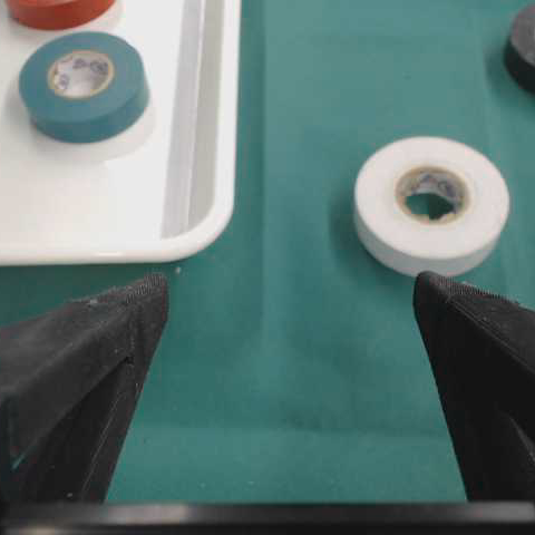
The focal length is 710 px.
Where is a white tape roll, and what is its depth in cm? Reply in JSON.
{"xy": [450, 244], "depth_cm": 33.8}
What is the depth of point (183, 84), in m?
0.422
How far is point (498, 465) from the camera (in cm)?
12.6
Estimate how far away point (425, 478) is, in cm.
30.0
